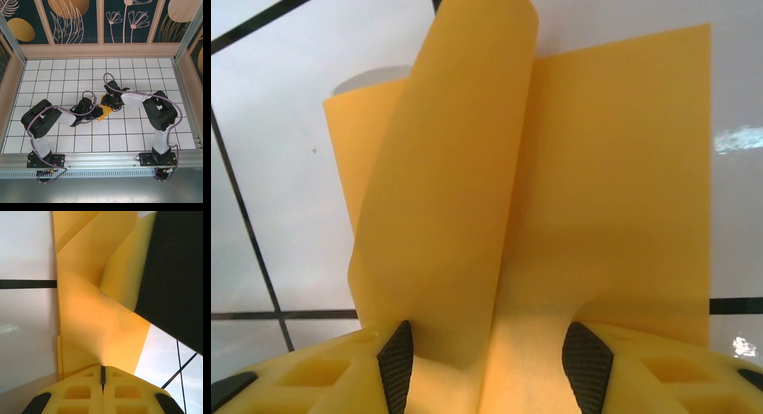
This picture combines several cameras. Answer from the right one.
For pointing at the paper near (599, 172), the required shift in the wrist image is up.
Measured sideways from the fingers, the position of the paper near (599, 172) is 0.9 inches right.
